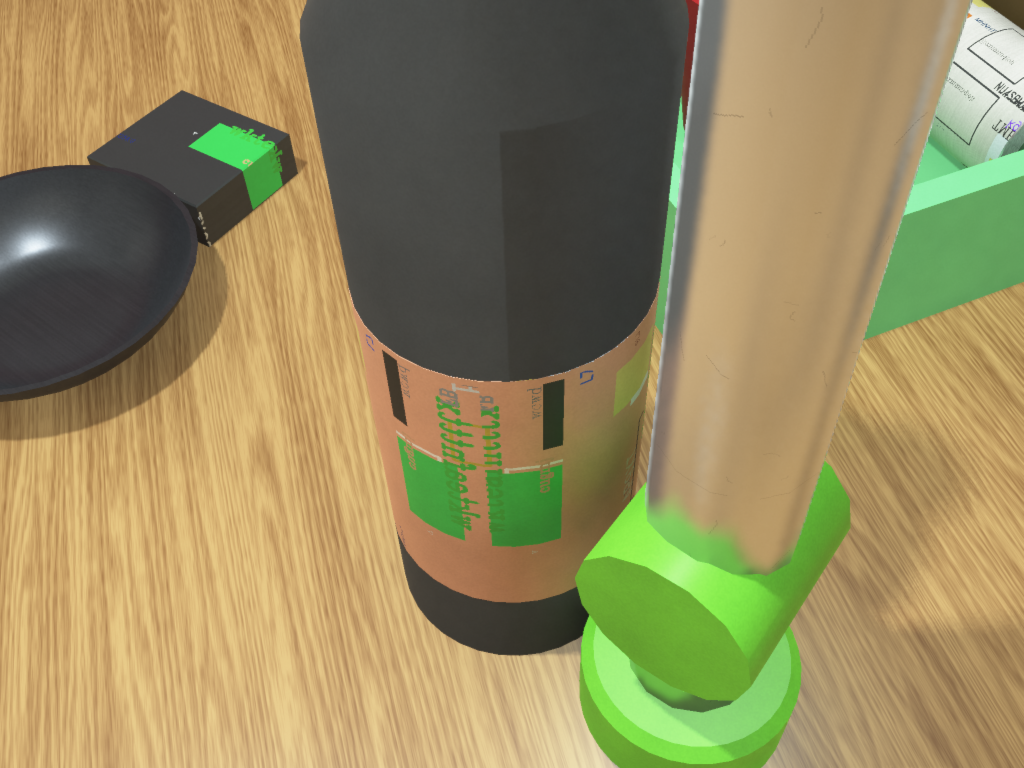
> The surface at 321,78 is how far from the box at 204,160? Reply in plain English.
The distance is about 34.0 cm.
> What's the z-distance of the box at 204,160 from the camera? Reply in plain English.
The depth is 53.9 cm.
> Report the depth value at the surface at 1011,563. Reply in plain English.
About 40.7 cm from the camera.
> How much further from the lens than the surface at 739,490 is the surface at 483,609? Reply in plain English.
by 12.0 cm
